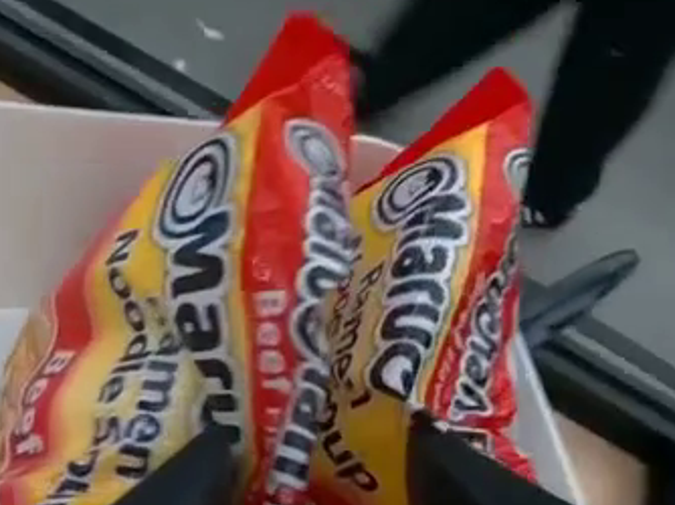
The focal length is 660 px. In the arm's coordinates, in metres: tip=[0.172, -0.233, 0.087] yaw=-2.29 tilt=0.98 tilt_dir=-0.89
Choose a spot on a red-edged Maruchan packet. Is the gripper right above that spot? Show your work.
Red-edged Maruchan packet: at (423, 301)
Where the gripper would land: (325, 446)
Gap right in the image ≈ 0.011 m
Gap up in the image ≈ 0.019 m
Image right, in the arm's axes = (cos(yaw), sin(yaw)) = (cos(-2.29), sin(-2.29)) = (-0.659, -0.752)
Image up, in the arm's axes = (-sin(yaw), cos(yaw)) = (0.752, -0.659)
Move = gap right * image right + gap up * image up = 0.011 * (-0.659, -0.752) + 0.019 * (0.752, -0.659) = (0.007, -0.021) m
Goal = tip + move = (0.172, -0.233) + (0.007, -0.021) = (0.179, -0.254) m
Distance to move = sqrt(0.007^2 + (-0.021)^2) = 0.022 m
Lined up (within 0.02 m)? 0.022 >= 0.02, so no
